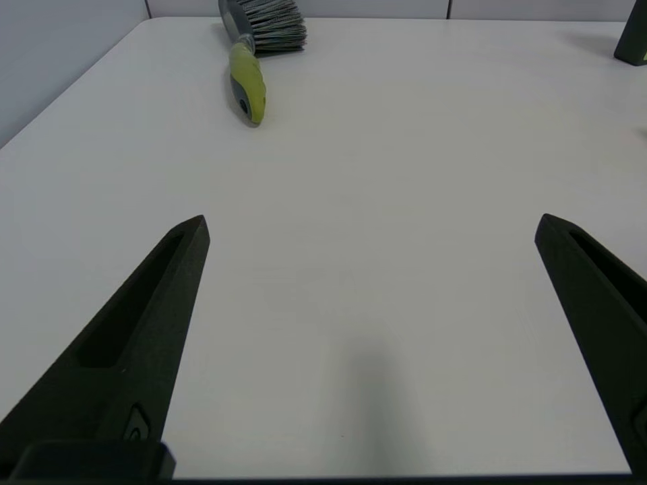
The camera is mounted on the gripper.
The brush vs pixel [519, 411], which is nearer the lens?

Pixel [519, 411] is closer to the camera.

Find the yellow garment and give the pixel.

I don't see the yellow garment anywhere in the frame.

